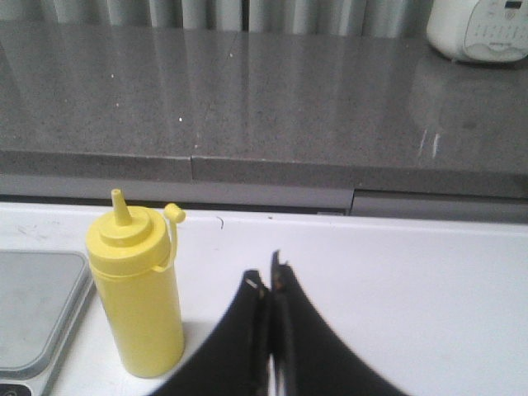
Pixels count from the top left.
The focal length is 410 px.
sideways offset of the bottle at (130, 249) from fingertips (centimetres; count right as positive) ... -9.8
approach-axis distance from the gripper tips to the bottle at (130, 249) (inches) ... 6.3
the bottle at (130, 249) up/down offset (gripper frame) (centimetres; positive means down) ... 7.2
